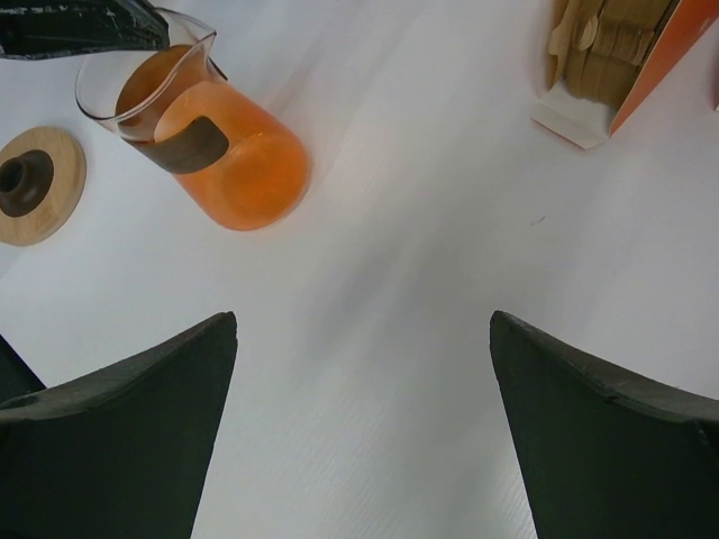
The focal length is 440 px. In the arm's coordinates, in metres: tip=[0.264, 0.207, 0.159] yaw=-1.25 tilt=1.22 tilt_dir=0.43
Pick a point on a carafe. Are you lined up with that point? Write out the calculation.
Carafe: pixel (219, 140)
Going straight down, the gripper lands at: (429, 364)
Offset right in the picture ≈ -0.101 m
Offset up in the picture ≈ 0.123 m
Picture right, in the arm's axes = (cos(yaw), sin(yaw)) = (cos(-1.25), sin(-1.25)) = (0.315, -0.949)
Picture up, in the arm's axes = (-sin(yaw), cos(yaw)) = (0.949, 0.315)
Move = offset right × picture right + offset up × picture up = -0.101 × (0.315, -0.949) + 0.123 × (0.949, 0.315) = (0.085, 0.135) m
Target = tip + move = (0.264, 0.207) + (0.085, 0.135) = (0.349, 0.342) m
Distance to move = √(0.085² + 0.135²) = 0.160 m
Lined up (within 0.02 m)? 0.160 ≥ 0.02, so no
